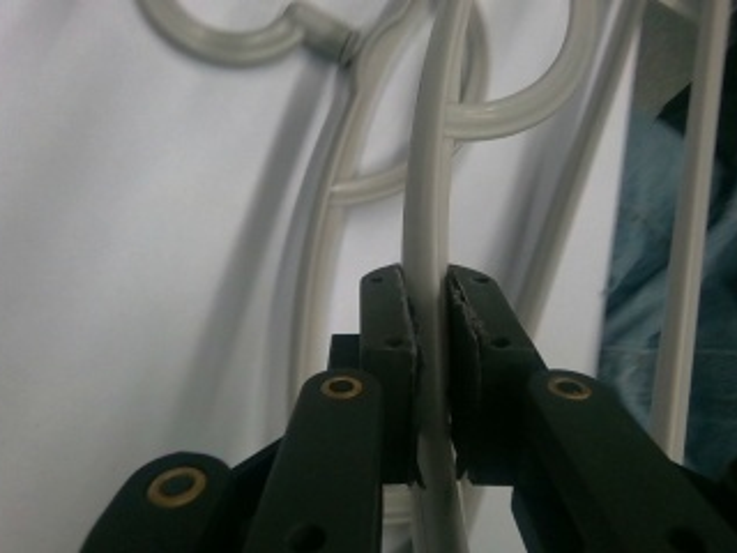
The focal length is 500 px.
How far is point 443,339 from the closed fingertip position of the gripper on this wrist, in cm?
1.9

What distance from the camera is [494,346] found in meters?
0.08

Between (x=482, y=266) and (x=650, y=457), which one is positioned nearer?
(x=650, y=457)

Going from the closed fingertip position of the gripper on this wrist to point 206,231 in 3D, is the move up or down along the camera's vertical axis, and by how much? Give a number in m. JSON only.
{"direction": "up", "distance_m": 0.023}

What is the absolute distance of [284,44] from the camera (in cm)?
18.7

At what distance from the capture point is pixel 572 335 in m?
0.20

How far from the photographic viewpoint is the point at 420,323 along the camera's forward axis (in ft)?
0.33

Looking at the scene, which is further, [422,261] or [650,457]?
[422,261]

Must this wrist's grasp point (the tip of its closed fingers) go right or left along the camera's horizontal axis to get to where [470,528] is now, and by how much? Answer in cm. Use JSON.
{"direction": "right", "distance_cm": 2.4}

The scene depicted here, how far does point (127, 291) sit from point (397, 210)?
97 mm

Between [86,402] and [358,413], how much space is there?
0.398 ft

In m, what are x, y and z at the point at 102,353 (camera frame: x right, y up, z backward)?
(-0.082, -0.024, -0.155)

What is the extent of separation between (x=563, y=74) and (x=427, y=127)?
0.05m

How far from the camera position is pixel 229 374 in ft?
0.54

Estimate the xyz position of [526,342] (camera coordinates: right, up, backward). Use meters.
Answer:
(0.025, -0.010, -0.079)

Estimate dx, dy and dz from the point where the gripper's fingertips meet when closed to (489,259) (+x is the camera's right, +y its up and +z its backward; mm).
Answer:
(36, 14, -87)

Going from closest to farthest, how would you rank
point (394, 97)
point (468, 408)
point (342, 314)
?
point (468, 408)
point (342, 314)
point (394, 97)

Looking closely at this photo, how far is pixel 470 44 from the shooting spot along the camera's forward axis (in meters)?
0.21

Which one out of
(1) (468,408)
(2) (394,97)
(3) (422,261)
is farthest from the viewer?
(2) (394,97)

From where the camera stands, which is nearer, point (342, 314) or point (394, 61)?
point (342, 314)

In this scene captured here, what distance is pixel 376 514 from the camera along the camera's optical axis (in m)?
0.05

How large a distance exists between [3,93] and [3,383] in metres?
0.09

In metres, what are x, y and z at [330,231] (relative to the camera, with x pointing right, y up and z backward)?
(-0.014, 0.016, -0.180)

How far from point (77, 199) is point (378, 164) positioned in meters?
0.10

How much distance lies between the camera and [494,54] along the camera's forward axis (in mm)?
217

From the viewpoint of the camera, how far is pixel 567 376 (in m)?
0.07

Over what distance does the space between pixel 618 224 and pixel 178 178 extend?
0.920 feet
